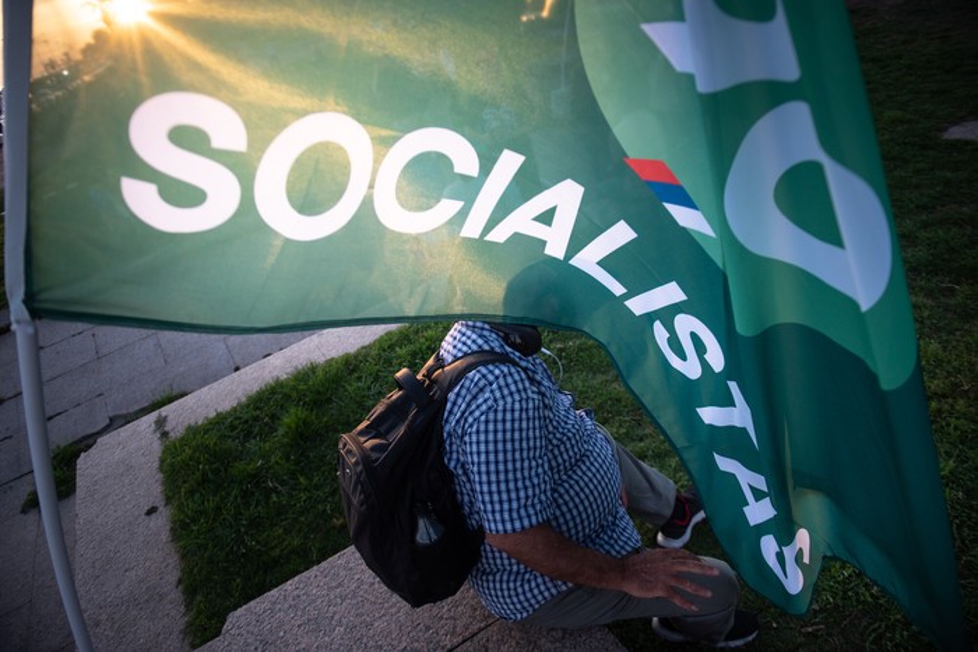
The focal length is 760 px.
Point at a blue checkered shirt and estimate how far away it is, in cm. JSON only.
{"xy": [527, 469], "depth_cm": 139.0}
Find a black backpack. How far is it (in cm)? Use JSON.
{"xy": [410, 487], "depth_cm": 149.1}
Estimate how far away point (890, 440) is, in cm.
112.5
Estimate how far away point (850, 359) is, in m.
1.12
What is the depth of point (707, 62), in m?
1.06
